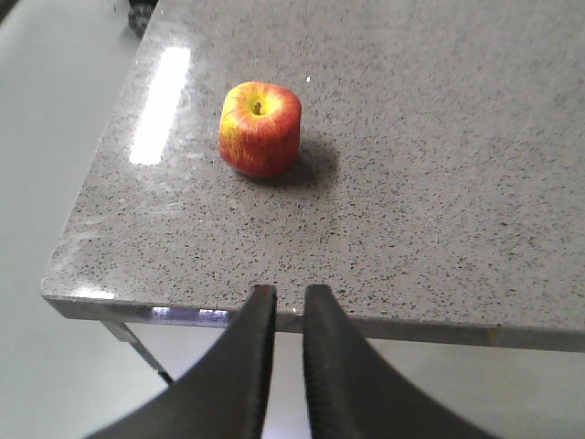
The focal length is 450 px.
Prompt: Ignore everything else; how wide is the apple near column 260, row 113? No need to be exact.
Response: 0.06 m

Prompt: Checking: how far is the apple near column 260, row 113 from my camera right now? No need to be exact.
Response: 0.34 m

